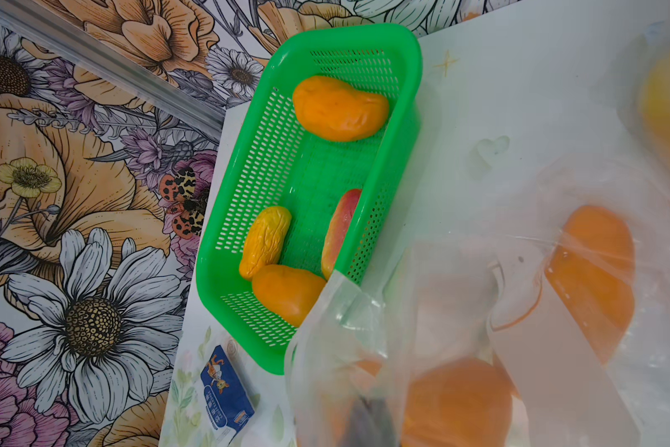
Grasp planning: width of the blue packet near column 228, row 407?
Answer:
around 7.0 centimeters
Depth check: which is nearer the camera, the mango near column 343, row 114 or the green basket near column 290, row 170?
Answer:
the mango
